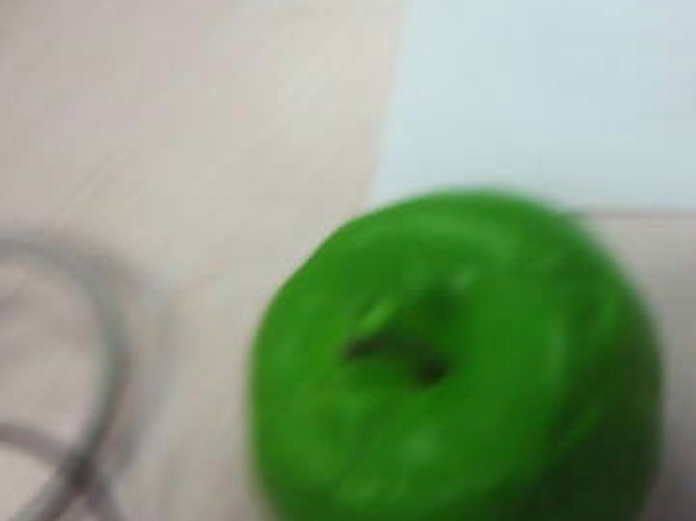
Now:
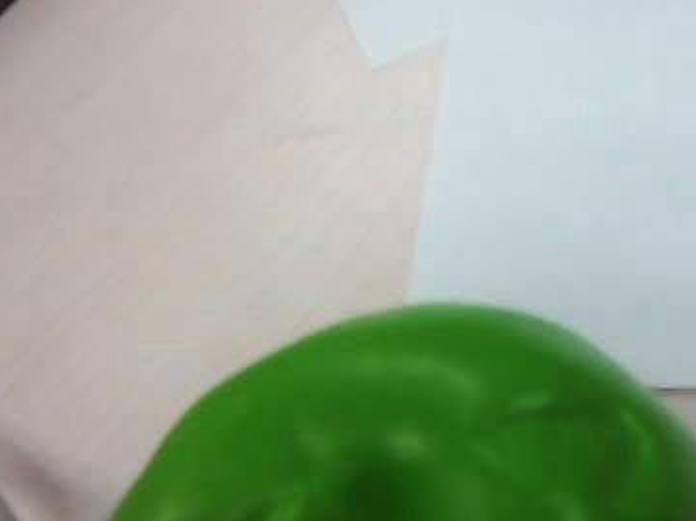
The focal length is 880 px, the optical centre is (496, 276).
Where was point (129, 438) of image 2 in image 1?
[176, 240]
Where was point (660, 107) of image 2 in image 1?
[580, 7]
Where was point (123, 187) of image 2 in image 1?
[162, 54]
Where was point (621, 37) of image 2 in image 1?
out of view
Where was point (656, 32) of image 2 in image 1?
out of view
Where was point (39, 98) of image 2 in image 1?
out of view
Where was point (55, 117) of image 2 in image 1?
out of view
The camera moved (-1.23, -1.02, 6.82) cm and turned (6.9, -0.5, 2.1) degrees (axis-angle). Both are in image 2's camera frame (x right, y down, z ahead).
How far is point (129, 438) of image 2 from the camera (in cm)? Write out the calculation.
Same point in image 1: (176, 240)
Lens distortion: small
With the camera's turn undone = (176, 240) rotated by (-6.9, 0.5, -2.1) degrees = (185, 358)
Disparity in y = 358 - 438 = -80 px
Pixels from centre = 358 - 276 = 82 px
Depth = (focal length * move down - pixels from centre * move ahead) / disparity = (880 * (-1.02) - 82 * 6.82) / (-80) = (-897.6 - 559.24) / (-80) = -1456.84 / (-80) = 18.2 cm
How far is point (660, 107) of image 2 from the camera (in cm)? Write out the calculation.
Same point in image 1: (580, 7)
Lens distortion: small
With the camera's turn undone = (580, 7) rotated by (-6.9, 0.5, -2.1) degrees = (577, 116)
Disparity in x = 577 - 660 = -83 px
Pixels from centre = 577 - 496 = 81 px
Depth = (focal length * move right - pixels from centre * move ahead) / disparity = (880 * (-1.23) - 81 * 6.82) / (-83) = (-1082.4 - 552.42) / (-83) = -1634.82 / (-83) = 19.7 cm
